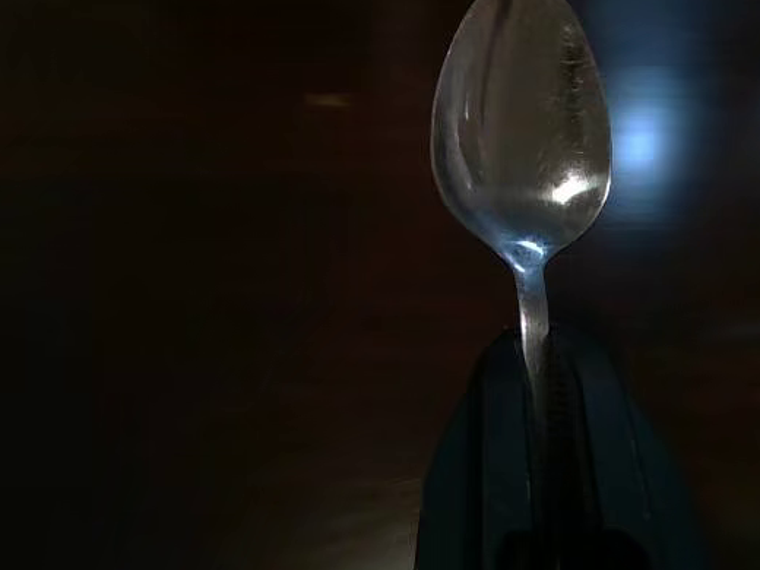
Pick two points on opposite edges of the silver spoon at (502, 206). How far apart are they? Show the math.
True size ≈ 3.2 cm
Endpoints: (447, 206), (602, 206)
Apparent size = 602 - 447 = 155 px
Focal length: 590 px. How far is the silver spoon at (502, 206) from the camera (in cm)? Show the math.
Distance = focal length * true size / apparent size = 590 * 3.2 / 155 = 12.2 cm
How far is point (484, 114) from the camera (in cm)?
11.8
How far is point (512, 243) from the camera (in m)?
0.118
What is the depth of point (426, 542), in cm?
6.7
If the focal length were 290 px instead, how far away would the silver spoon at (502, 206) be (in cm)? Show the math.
Distance = focal length * true size / apparent size = 290 * 3.2 / 155 = 6.0 cm
